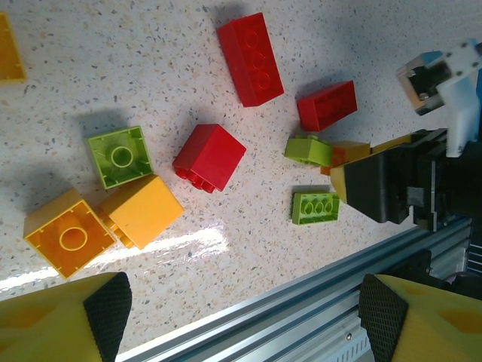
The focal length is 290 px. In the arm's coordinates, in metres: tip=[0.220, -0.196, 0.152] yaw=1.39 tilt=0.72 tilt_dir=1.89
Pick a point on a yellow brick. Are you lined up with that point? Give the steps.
Yellow brick: pixel (141, 211)
Where the gripper would land if lowered straight down: (137, 214)
Offset right in the picture ≈ 0.003 m
Offset up in the picture ≈ 0.002 m
Picture right, in the arm's axes = (cos(yaw), sin(yaw)) = (cos(1.39), sin(1.39)) = (0.180, 0.984)
Picture up, in the arm's axes = (-sin(yaw), cos(yaw)) = (-0.984, 0.180)
Move = offset right × picture right + offset up × picture up = 0.003 × (0.180, 0.984) + 0.002 × (-0.984, 0.180) = (-0.001, 0.003) m
Goal = tip + move = (0.220, -0.196) + (-0.001, 0.003) = (0.219, -0.193) m
Distance to move = √((-0.001)² + 0.003²) = 0.003 m
Lined up (within 0.02 m)? 0.003 < 0.02, so yes
